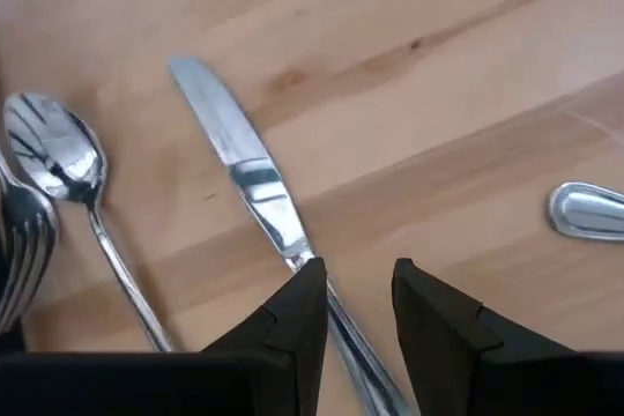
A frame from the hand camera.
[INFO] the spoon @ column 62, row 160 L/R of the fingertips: left
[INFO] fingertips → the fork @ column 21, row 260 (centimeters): 15
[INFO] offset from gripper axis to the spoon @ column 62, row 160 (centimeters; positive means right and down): -13, -2
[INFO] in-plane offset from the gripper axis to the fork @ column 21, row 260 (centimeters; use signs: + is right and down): -14, 2
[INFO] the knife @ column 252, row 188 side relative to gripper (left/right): left
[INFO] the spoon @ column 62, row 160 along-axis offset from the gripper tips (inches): 3
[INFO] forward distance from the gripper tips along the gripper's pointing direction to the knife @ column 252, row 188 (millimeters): 57
